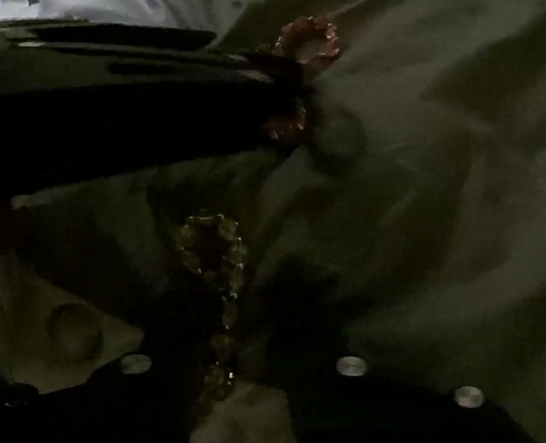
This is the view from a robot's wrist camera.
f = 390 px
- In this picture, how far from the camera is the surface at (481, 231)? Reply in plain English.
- From the viewpoint of this photo, the surface at (481, 231) is 4 inches away.
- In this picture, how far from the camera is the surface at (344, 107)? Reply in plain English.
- From the viewpoint of this photo, the surface at (344, 107) is 6 inches away.
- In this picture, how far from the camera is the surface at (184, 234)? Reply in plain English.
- From the viewpoint of this photo, the surface at (184, 234) is 5 inches away.
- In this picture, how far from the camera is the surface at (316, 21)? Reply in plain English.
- From the viewpoint of this photo, the surface at (316, 21) is 7 inches away.
